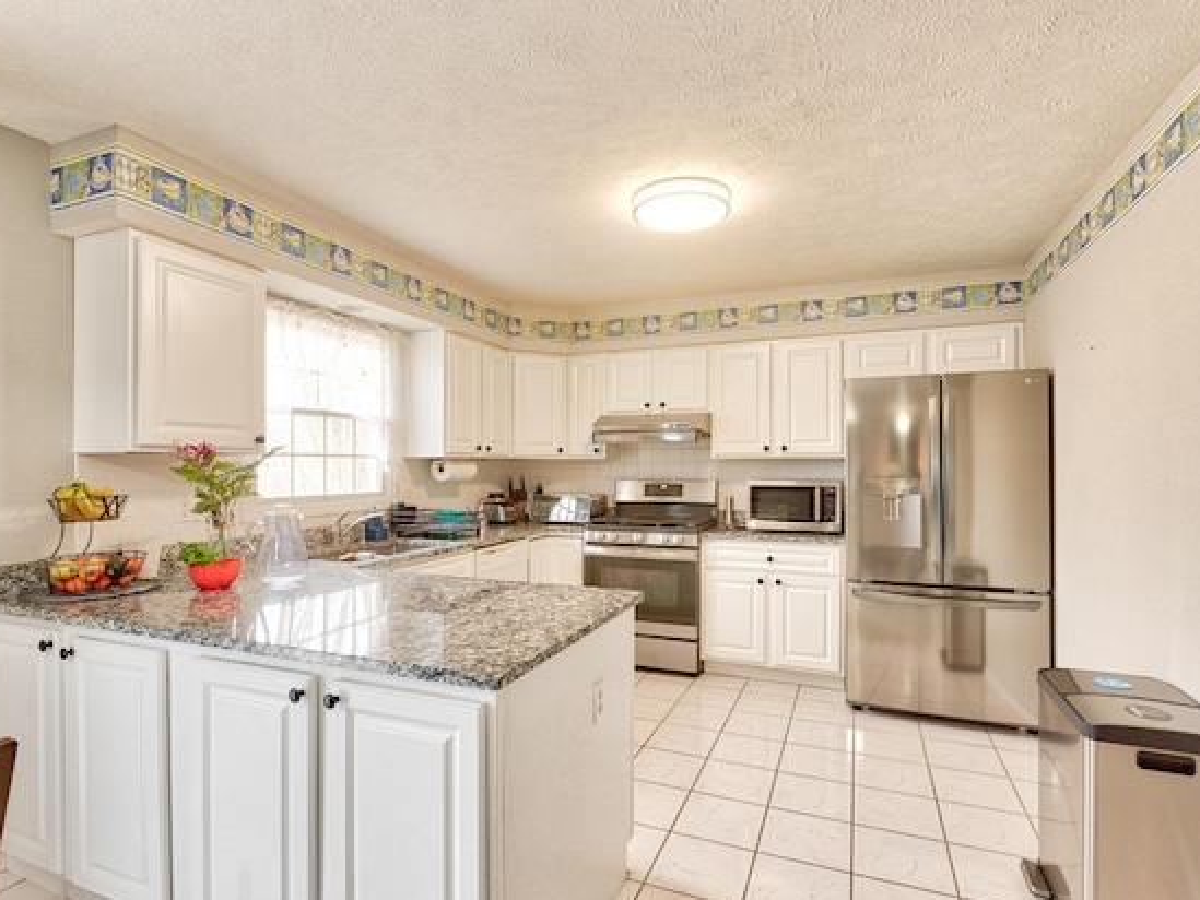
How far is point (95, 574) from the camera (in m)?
2.029
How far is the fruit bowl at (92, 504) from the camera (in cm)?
211.5
